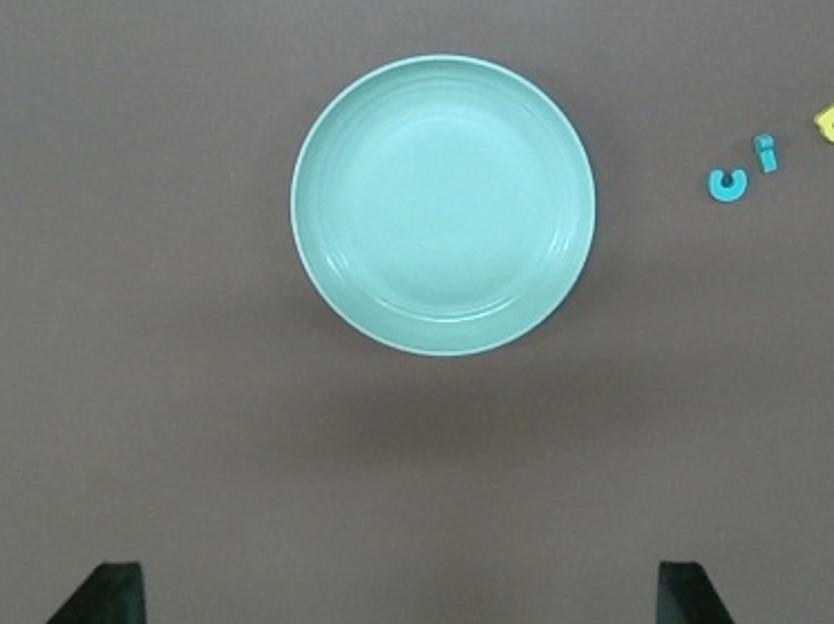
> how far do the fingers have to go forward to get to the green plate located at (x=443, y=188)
425 mm
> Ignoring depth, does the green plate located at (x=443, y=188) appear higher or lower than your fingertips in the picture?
Higher
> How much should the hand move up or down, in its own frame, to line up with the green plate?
Up by 69 mm
